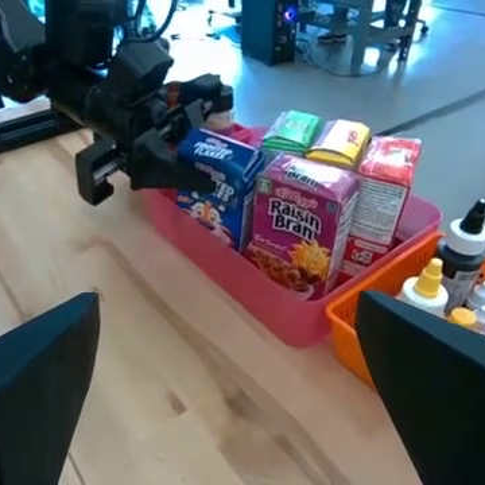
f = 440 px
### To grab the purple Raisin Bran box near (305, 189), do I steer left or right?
right

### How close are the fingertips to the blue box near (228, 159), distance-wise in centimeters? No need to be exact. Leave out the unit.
27

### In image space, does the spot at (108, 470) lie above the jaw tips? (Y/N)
N

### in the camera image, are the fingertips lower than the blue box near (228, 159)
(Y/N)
Y

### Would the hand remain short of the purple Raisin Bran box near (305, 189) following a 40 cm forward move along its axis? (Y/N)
N

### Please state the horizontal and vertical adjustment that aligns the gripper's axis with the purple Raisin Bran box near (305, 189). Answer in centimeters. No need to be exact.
7 to the right, 3 down

